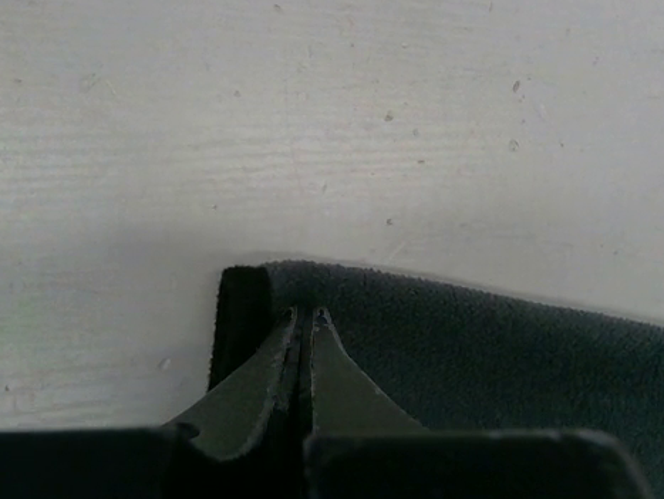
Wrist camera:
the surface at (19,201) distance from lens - 140 millimeters
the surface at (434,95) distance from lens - 165 millimeters
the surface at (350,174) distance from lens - 160 millimeters
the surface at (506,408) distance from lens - 168 millimeters
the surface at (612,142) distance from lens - 180 millimeters
